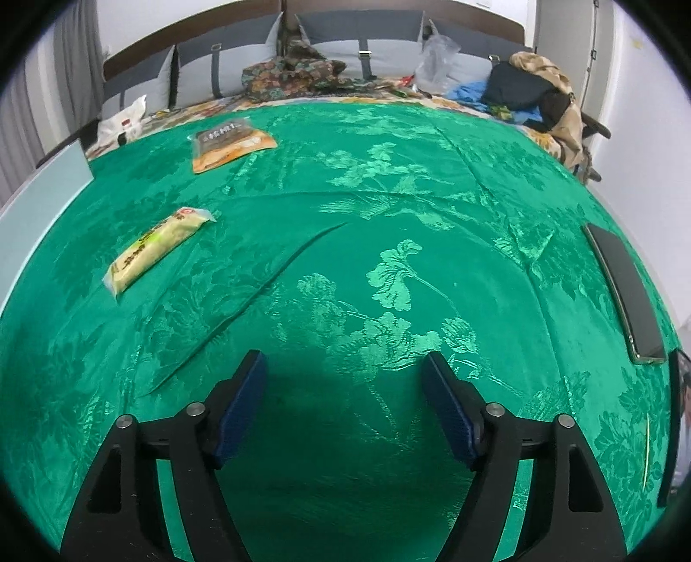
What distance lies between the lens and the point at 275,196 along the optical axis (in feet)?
0.69

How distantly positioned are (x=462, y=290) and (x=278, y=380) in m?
0.11

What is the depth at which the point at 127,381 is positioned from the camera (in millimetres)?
109

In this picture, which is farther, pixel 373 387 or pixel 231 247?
pixel 231 247

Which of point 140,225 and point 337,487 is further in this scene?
point 140,225

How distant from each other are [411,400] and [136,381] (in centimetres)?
14.7

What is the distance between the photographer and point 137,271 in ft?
0.50

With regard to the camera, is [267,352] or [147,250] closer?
[267,352]

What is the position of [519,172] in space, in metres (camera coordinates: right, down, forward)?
(0.224, -0.144, 0.259)

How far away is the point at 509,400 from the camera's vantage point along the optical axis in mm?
104

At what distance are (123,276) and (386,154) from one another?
274 millimetres

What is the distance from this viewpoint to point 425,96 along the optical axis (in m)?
0.81

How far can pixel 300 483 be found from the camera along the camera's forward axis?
0.09m

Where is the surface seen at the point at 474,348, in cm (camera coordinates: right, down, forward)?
(6.9, 3.2, 12.4)

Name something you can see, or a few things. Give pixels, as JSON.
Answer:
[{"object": "dark flat phone-like slab", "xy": [623, 289]}]

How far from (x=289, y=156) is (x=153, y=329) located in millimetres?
218

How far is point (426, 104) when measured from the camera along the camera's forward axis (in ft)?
2.34

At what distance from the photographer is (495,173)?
24.8 cm
